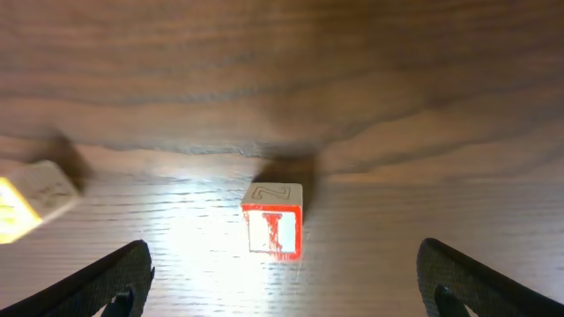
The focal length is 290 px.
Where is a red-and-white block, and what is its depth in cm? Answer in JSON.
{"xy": [273, 199], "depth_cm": 14.1}
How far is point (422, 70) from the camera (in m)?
0.143
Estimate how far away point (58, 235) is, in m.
0.185
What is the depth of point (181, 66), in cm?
15.2
